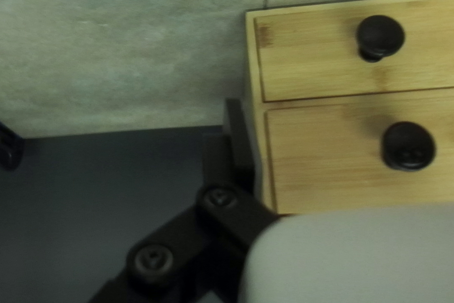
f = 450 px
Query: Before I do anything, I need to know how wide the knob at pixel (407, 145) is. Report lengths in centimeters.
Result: Something like 2.9 cm.
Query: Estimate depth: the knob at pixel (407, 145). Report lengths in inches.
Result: Maybe 10.1 in.
